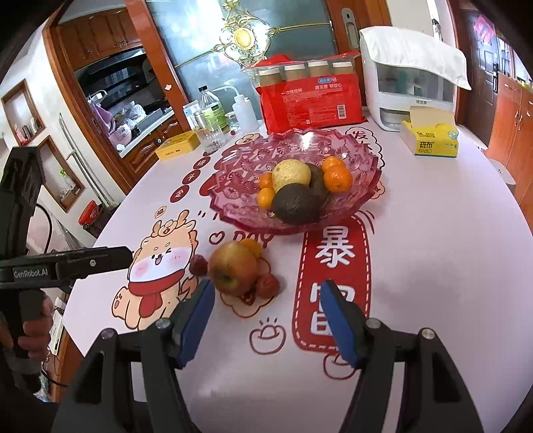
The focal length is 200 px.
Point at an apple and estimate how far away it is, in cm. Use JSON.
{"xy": [232, 266], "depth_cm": 22.5}
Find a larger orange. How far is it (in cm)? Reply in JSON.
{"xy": [337, 178], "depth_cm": 28.0}
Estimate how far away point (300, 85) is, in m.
0.422
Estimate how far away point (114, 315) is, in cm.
29.0
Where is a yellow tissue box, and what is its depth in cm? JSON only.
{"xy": [184, 143], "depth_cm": 63.6}
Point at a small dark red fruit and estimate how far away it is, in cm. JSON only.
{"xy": [199, 263], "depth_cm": 28.8}
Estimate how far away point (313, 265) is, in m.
0.267
